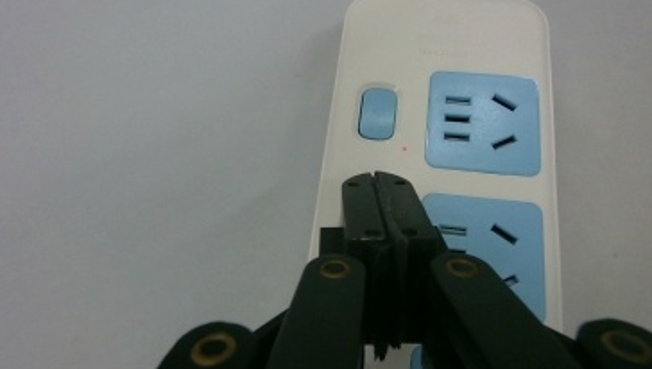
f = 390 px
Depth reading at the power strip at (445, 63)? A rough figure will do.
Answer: 13 cm.
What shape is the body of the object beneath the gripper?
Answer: It is a long rectangle with rounded corners.
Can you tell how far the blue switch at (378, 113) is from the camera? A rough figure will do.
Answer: 12 cm.
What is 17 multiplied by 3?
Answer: 51
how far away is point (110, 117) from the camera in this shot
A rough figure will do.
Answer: 17 cm.
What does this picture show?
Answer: A black gripper is held over a white power strip with blue outlet panels, lying on a plain pale surface.
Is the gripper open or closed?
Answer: Closed, or nearly so
